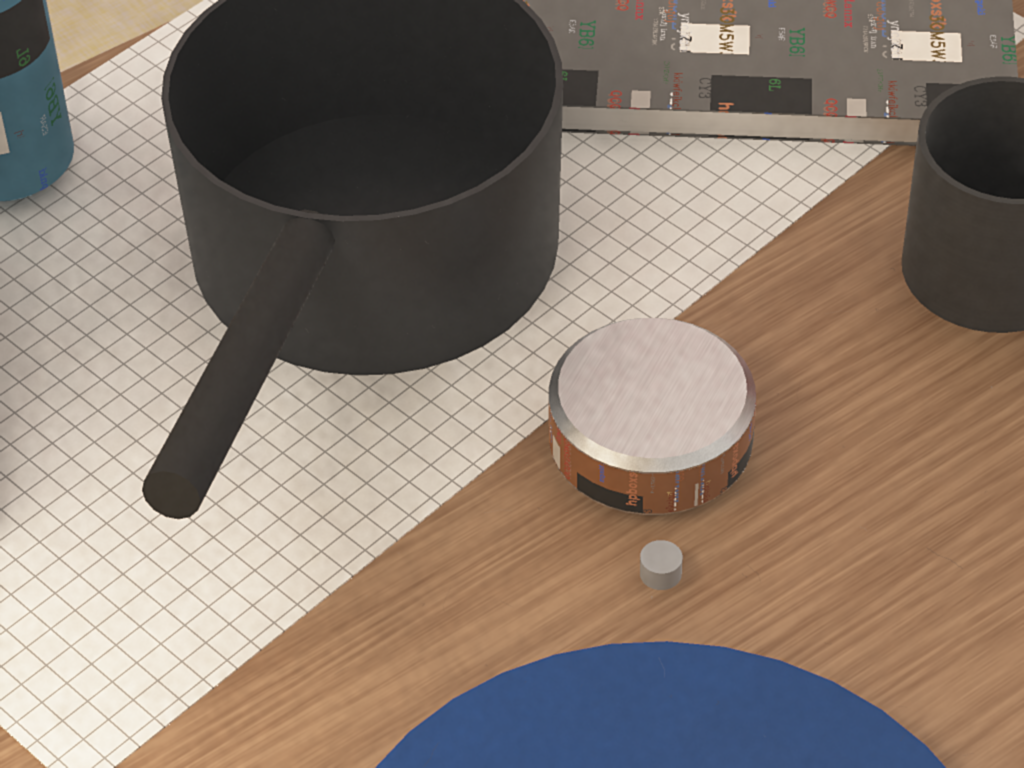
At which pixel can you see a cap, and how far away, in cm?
(661, 565), 104.5 cm

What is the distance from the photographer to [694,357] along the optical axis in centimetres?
108.6

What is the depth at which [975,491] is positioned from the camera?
3.550 ft

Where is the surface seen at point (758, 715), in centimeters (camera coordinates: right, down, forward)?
(9.3, 12.5, 99.3)

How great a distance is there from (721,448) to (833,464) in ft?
0.203

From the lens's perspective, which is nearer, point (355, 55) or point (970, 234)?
point (970, 234)

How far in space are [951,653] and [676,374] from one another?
0.523 feet

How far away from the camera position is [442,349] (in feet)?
3.698

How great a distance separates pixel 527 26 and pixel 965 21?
0.234 metres

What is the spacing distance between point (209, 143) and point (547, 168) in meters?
0.170

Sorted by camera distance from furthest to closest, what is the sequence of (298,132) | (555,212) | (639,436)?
(298,132), (555,212), (639,436)

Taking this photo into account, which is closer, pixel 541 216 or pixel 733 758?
pixel 733 758

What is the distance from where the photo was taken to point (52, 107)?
3.875 feet

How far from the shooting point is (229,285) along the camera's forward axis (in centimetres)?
112.2

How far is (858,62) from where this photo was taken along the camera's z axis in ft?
4.047

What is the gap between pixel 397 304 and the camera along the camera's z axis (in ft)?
3.601

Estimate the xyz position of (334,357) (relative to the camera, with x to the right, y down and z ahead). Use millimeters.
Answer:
(-76, -11, 1123)

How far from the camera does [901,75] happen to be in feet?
4.025
